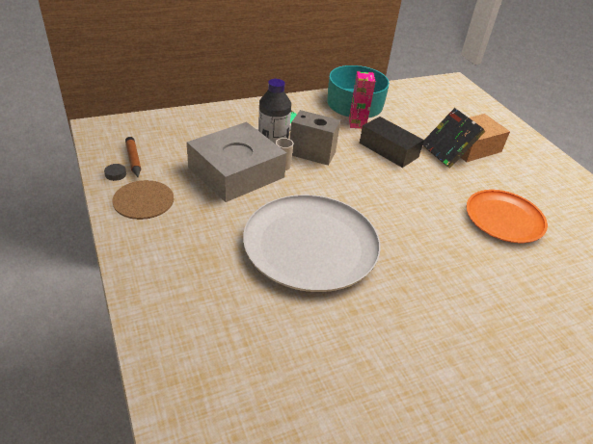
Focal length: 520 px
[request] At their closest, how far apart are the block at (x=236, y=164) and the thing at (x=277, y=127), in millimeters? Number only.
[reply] 19
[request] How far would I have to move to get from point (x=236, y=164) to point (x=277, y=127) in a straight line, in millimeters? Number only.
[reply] 138
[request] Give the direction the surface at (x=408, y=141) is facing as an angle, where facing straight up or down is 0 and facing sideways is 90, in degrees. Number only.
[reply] 0
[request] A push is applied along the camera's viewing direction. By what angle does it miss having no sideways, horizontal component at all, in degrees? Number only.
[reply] 49
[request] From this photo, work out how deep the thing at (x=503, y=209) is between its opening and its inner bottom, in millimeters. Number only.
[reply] 9
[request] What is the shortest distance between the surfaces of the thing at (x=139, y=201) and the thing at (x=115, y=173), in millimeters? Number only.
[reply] 21
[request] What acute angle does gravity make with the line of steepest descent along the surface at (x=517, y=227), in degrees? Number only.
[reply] 90
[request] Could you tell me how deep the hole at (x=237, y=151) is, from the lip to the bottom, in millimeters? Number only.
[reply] 6
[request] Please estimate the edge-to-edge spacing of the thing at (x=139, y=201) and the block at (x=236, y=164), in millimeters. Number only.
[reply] 60
